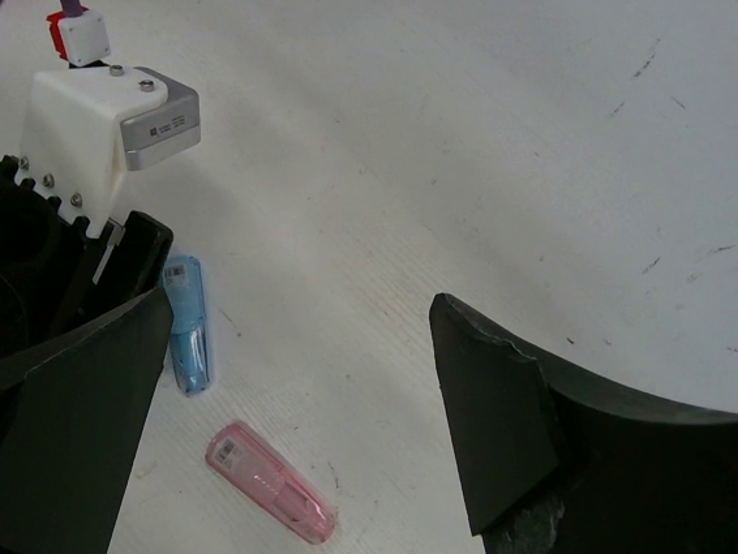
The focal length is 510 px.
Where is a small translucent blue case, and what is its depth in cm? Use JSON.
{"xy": [183, 270], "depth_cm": 32.0}
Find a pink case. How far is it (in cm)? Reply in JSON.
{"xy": [249, 463], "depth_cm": 29.2}
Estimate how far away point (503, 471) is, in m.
0.093
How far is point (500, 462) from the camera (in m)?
0.095
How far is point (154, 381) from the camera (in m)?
0.138
